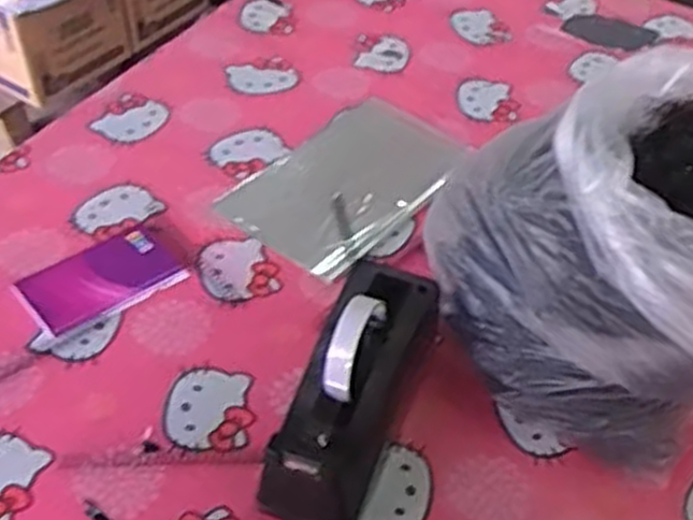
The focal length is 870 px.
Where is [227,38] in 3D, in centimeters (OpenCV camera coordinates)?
(-15.0, -28.5, 114.6)

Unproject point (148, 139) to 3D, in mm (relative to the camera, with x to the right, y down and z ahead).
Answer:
(-219, -136, 1012)

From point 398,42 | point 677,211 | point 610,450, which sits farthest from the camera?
point 398,42

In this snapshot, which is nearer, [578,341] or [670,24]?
[578,341]

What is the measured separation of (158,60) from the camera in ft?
3.63

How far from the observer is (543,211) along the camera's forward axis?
26.00 inches

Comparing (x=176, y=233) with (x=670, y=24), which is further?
(x=670, y=24)

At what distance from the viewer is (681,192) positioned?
652mm

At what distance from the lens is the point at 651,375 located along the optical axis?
0.67m

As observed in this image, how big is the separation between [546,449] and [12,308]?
0.49m

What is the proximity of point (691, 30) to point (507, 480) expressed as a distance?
2.562 ft

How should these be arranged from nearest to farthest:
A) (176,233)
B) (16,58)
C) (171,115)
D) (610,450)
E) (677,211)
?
(677,211), (610,450), (176,233), (171,115), (16,58)

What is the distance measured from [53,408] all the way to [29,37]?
1737 millimetres

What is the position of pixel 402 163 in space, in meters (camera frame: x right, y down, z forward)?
(0.063, -0.107, 0.965)

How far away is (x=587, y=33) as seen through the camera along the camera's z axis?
1.18 meters

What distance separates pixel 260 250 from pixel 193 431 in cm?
21.1

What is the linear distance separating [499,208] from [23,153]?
56.8cm

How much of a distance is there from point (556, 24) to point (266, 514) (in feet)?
2.65

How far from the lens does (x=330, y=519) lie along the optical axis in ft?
2.19

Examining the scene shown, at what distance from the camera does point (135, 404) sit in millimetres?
751

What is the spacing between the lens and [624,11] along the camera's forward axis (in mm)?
1245

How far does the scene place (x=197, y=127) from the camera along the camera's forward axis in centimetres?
102.3

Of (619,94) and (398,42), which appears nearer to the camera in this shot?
(619,94)
